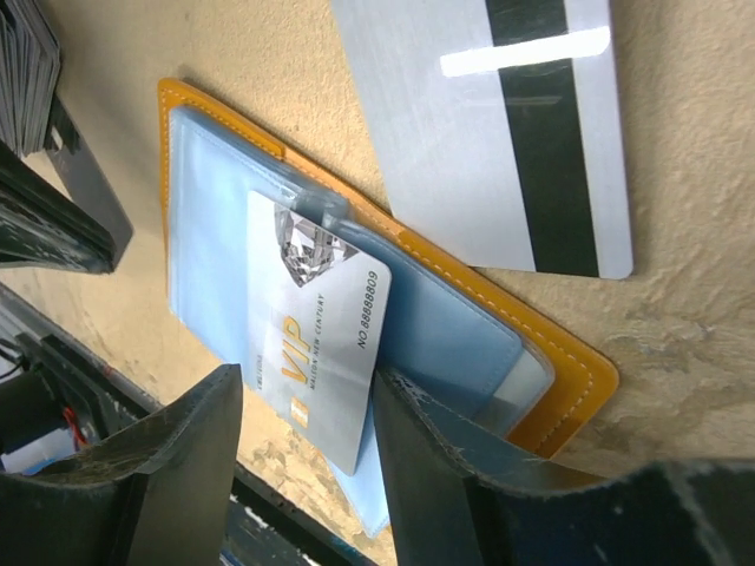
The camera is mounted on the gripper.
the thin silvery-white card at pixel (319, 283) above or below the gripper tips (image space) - above
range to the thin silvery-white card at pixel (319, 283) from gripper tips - 1.1 in
